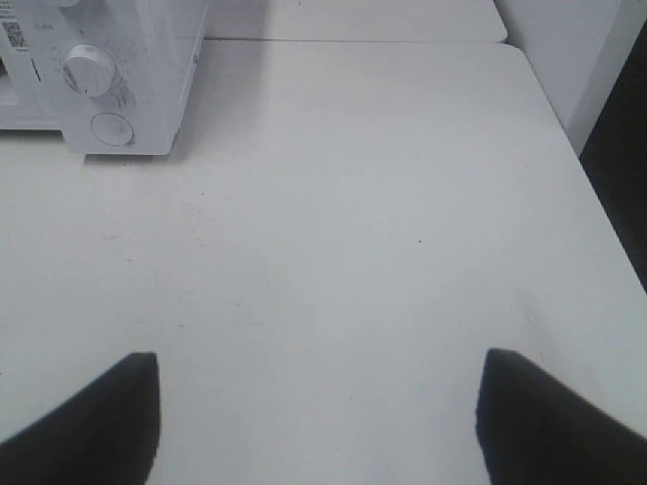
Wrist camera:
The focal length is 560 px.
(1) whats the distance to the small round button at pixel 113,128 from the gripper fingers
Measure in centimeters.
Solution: The small round button at pixel 113,128 is 44.3 cm away.
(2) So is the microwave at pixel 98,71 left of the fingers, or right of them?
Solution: Left.
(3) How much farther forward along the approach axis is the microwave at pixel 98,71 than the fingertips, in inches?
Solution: 14.2 in.
